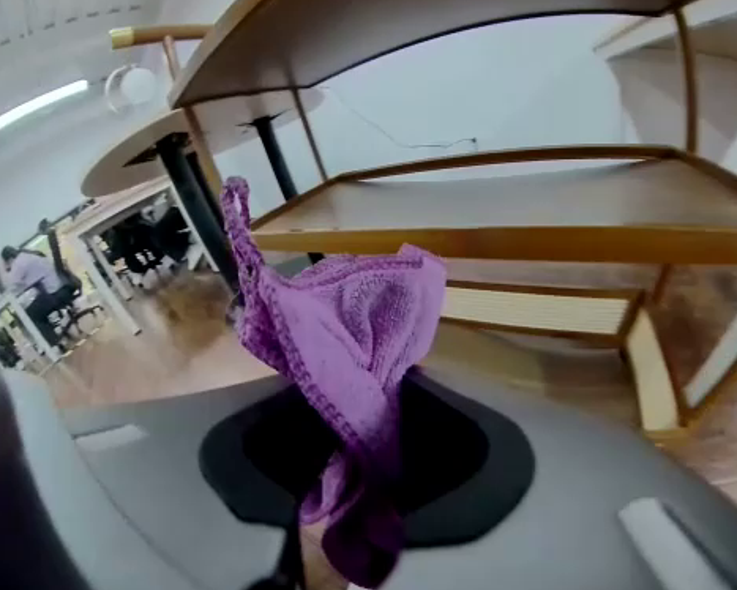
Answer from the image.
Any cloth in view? yes
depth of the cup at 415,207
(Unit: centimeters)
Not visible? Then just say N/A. N/A
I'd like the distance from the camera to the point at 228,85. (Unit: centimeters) Its depth is about 21.6 centimeters.
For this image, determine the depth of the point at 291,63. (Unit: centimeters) Looks like 22.2 centimeters.
